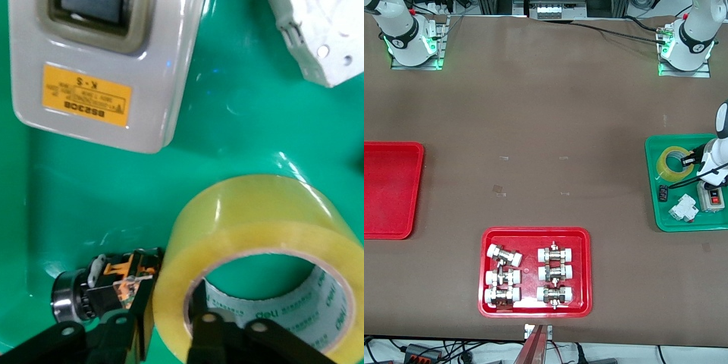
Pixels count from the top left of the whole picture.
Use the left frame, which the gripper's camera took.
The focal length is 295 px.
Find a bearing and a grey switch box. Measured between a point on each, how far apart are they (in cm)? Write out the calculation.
Bearing: at (70, 295), depth ≈ 17.0 cm
Grey switch box: at (98, 68), depth ≈ 9.4 cm
Difference in the image plane ≈ 10.9 cm
Depth difference = 17.0 - 9.4 = 7.6 cm
Distance = √(difference in the image plane² + depth difference²) = √(10.9² + 7.6²) = 13.3 cm
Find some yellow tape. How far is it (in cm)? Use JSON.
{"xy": [272, 265], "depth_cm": 18.4}
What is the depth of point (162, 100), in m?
0.099
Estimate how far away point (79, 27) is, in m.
0.088
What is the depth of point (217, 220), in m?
0.127
